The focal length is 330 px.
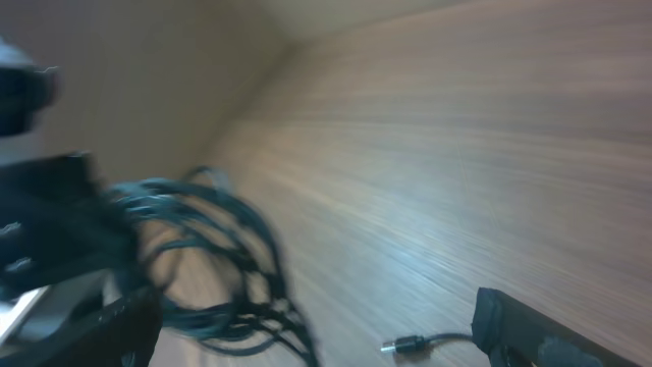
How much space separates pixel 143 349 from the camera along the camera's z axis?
0.085 m

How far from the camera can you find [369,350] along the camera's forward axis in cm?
28.5

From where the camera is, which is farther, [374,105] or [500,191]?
[374,105]

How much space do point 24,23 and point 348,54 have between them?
2.136 ft

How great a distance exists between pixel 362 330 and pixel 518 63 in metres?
0.329

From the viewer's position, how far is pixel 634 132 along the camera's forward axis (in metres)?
0.252

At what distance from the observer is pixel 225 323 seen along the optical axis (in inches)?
7.00

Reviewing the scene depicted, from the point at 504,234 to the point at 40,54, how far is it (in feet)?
2.921

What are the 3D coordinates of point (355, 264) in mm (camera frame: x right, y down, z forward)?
(34, 86, 348)

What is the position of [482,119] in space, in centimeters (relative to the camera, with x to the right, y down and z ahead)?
(17.0, -6.7, 35.1)

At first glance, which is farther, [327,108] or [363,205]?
[327,108]

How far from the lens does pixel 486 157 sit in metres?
0.322

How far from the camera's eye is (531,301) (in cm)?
23.2

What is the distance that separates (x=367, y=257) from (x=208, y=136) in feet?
2.196

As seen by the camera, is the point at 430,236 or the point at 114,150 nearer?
the point at 430,236

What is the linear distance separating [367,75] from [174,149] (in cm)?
54.1

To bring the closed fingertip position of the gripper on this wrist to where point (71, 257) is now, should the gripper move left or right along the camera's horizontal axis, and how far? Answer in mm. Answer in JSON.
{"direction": "left", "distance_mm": 131}

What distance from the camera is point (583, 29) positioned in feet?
1.101

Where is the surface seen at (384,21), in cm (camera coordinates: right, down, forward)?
(11.9, -31.0, 63.5)

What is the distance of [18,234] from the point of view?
16.9cm

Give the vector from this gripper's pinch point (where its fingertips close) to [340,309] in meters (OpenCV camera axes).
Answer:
(0.018, 0.091, 0.232)

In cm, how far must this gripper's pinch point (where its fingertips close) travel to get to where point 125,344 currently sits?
5.0

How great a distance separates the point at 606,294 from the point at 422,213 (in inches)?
6.00

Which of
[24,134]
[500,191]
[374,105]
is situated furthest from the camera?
[374,105]

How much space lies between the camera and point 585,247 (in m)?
0.230

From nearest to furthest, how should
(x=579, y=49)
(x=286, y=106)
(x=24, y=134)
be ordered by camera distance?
(x=24, y=134)
(x=579, y=49)
(x=286, y=106)

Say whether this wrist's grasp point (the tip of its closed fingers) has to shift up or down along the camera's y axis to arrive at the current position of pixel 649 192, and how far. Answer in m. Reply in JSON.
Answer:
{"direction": "up", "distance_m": 0.028}
